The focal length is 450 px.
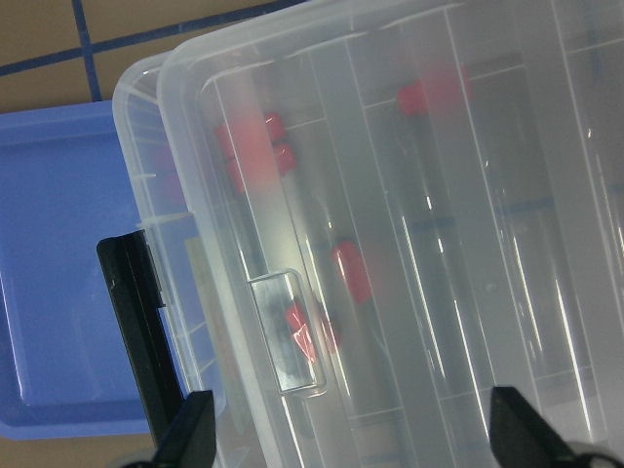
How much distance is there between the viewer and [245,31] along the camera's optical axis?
10.69 inches

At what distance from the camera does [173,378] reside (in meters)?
0.30

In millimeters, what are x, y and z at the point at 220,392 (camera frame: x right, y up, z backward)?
(-68, -113, -320)

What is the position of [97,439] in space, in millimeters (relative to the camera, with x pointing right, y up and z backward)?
(-239, -226, -493)

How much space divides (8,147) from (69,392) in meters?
0.27

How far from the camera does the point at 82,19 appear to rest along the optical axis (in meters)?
0.45

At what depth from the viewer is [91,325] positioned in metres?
0.48

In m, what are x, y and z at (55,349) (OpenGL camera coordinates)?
(-0.281, -0.126, -0.485)

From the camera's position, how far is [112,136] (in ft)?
1.50

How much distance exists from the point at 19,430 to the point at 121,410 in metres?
0.11

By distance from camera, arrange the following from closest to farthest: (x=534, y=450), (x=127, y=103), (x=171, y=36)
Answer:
(x=534, y=450) → (x=127, y=103) → (x=171, y=36)

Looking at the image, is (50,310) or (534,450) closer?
(534,450)

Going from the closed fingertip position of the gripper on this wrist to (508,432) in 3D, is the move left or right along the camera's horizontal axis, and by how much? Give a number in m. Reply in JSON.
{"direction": "right", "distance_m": 0.044}

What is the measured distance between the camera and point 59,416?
48.3 cm

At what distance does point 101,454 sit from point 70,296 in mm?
180

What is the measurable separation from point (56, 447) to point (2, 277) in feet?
0.65

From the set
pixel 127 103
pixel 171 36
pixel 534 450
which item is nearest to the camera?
pixel 534 450

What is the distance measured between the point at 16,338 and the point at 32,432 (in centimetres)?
10.1

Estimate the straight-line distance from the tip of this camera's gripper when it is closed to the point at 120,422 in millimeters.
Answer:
401

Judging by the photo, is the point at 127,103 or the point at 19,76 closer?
the point at 127,103

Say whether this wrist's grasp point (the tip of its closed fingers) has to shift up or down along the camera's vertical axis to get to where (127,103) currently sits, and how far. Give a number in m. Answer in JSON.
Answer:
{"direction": "up", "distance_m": 0.139}

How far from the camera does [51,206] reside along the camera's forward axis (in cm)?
46.9

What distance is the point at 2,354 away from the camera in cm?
48.1

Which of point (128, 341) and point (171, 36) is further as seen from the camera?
point (171, 36)

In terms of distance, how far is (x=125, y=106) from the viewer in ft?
0.92

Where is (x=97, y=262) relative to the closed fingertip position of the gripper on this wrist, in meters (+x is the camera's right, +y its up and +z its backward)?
(-0.240, 0.027, -0.311)

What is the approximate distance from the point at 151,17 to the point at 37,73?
5.20 inches
